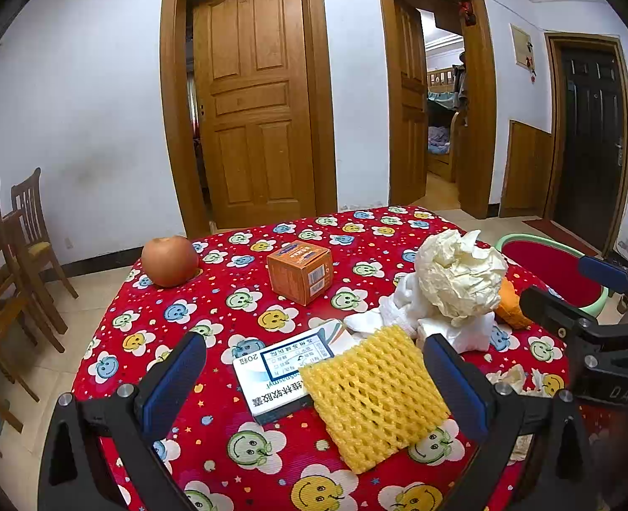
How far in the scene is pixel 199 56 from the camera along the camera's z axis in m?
1.279

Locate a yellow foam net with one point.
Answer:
[373,398]

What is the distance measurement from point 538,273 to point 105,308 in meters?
1.849

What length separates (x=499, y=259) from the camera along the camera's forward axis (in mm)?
145

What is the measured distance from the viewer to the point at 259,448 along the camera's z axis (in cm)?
12.6

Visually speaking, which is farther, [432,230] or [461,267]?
[432,230]

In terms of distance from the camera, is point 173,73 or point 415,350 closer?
point 415,350

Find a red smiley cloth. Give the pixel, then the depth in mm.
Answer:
(220, 301), 261 mm

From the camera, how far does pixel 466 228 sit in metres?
1.699

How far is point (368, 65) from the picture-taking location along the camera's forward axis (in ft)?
3.930

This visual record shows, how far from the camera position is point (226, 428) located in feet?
0.452

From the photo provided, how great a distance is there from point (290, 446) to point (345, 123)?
1540mm

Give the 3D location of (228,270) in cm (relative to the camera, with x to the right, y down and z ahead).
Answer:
(-11.1, 1.9, 31.9)

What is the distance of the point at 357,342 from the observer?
0.178m

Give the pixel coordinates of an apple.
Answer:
(169,261)

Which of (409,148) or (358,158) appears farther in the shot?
(409,148)

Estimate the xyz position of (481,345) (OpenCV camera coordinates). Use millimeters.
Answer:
(134, 72, 166)

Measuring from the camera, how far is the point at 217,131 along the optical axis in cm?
156.8

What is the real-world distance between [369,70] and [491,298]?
1569mm

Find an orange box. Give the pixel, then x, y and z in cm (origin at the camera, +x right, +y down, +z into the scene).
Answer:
(299, 272), at (-1.3, 1.5, 23.1)

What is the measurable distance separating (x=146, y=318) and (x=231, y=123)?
167.3 centimetres
